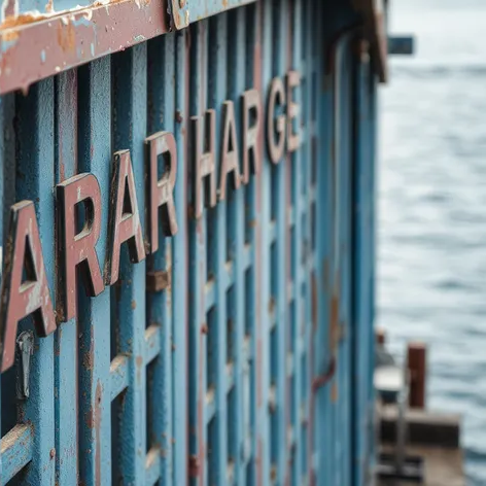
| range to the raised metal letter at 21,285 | 3.5 meters |
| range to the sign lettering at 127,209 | 4.2 meters |
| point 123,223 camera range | 4.1 meters |
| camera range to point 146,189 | 4.5 meters |
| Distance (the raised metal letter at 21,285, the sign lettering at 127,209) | 0.8 meters |
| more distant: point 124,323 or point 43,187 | point 124,323 |
